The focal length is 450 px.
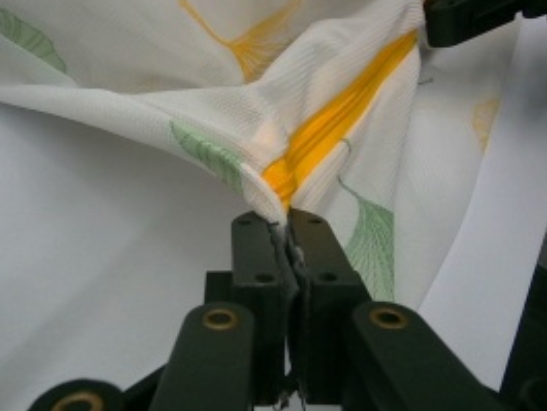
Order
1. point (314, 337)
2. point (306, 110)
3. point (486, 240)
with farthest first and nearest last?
point (486, 240)
point (306, 110)
point (314, 337)

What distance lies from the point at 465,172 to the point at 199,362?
211mm

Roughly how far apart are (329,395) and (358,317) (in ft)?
0.062

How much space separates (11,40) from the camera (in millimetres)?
163

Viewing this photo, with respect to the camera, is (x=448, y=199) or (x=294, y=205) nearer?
(x=294, y=205)

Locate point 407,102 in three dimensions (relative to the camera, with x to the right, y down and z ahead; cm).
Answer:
(6.6, -5.1, 22.9)

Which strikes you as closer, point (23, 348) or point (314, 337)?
point (314, 337)

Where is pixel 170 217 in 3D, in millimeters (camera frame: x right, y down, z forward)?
(-41, 5, 174)

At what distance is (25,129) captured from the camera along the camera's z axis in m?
0.180

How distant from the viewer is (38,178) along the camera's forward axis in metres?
0.168

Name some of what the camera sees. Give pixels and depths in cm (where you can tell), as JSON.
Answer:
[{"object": "orange zipper", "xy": [333, 124], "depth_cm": 18.3}, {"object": "pillowcase", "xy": [236, 83]}]

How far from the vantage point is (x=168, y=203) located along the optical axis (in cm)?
17.8

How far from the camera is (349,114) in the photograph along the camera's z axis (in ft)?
0.637

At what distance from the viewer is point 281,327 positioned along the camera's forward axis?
81 mm

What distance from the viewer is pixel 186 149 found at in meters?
0.125

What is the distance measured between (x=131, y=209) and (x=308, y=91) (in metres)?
0.082

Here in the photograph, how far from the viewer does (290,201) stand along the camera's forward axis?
15.0 centimetres

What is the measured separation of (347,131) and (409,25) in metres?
0.073
